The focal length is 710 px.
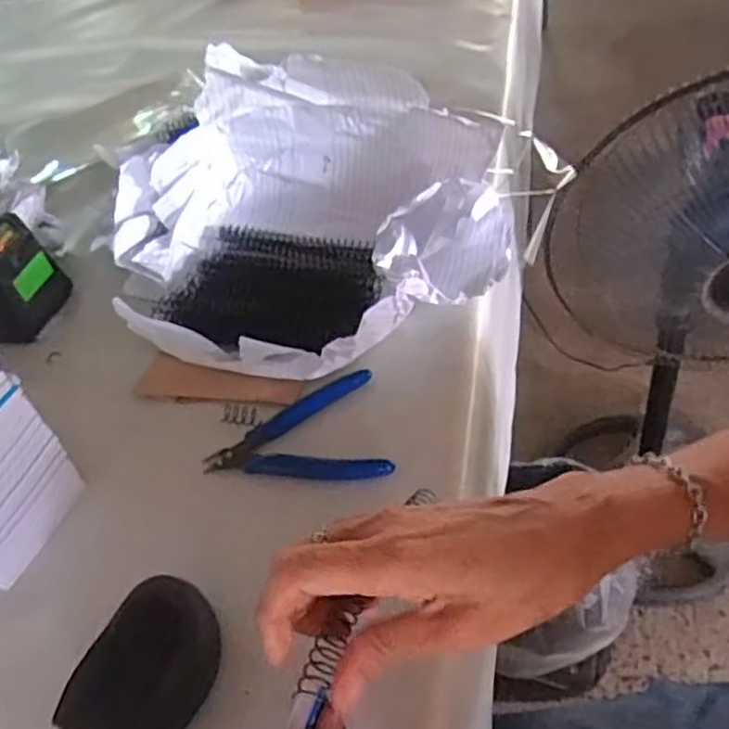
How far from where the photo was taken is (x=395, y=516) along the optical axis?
0.292 meters

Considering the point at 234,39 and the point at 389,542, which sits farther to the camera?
the point at 234,39

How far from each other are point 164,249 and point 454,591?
0.408 m

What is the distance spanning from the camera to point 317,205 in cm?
61.7

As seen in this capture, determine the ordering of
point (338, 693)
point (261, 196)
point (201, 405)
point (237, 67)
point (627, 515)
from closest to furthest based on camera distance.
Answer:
point (338, 693), point (627, 515), point (201, 405), point (237, 67), point (261, 196)

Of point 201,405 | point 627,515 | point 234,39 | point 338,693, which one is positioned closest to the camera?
point 338,693

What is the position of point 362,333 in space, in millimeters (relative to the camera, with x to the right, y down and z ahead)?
(-2, -21, 483)

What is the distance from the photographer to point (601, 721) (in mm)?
492

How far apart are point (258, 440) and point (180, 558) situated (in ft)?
0.296

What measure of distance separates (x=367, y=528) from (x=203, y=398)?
249mm

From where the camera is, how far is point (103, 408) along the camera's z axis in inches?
20.65

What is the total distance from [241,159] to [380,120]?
12.7cm

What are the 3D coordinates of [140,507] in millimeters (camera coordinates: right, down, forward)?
(-145, 93, 459)

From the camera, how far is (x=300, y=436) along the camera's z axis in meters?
0.472

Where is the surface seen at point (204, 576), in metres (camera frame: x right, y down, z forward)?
(-0.092, 0.121, 0.407)

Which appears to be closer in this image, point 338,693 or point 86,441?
point 338,693

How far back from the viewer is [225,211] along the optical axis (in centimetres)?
63.2

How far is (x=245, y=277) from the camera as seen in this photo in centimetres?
57.2

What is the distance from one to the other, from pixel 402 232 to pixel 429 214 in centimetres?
2.5

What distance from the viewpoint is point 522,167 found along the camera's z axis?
675 millimetres

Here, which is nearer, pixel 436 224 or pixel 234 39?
pixel 436 224

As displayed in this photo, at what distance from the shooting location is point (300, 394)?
1.616ft

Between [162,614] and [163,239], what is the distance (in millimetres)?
326
